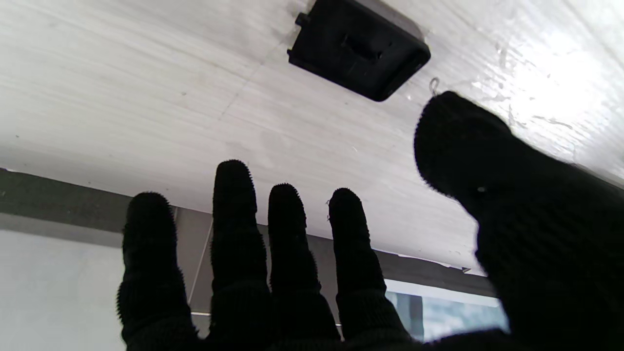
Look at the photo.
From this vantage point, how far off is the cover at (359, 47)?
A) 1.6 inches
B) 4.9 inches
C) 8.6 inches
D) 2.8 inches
B)
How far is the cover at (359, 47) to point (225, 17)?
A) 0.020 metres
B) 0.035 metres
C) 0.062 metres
C)
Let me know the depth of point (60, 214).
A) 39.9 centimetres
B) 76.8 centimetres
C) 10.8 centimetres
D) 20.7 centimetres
A)
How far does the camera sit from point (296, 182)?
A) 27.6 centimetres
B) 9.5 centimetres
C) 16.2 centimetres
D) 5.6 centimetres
A)
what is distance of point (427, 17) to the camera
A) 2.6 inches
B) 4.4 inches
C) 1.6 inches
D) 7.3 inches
B)
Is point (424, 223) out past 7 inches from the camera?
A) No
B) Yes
B)
